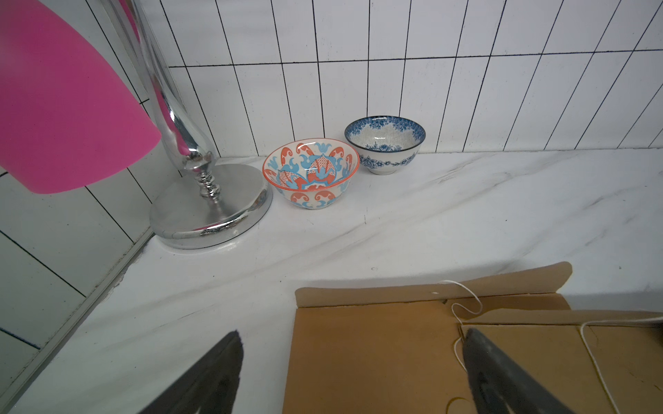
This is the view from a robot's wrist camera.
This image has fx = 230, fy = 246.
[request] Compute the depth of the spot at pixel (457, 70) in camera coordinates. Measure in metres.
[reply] It's roughly 0.360 metres from the lens.
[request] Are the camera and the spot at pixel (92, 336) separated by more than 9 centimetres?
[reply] Yes.
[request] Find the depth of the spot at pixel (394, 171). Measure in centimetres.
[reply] The spot at pixel (394, 171) sits about 35.0 centimetres away.
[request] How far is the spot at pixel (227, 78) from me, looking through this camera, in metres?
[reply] It's 0.371 metres away.
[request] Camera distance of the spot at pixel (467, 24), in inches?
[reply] It's about 12.8 inches away.
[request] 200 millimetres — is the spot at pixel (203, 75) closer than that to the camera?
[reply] No.
